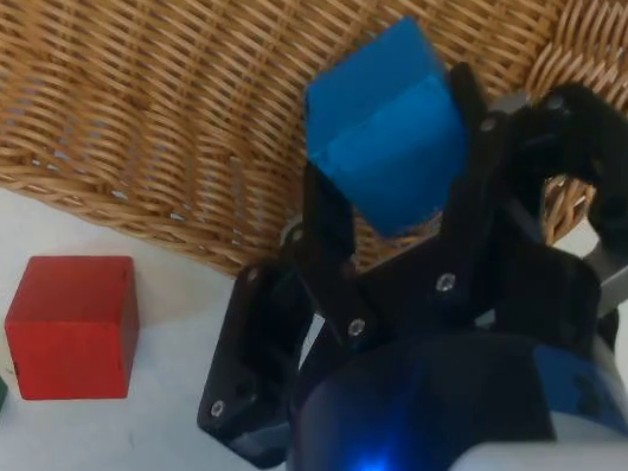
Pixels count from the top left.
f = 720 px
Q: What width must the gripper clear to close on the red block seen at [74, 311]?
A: 6.6 centimetres
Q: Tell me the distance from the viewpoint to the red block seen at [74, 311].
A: 32.5 centimetres
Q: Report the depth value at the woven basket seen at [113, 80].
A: 29.5 centimetres
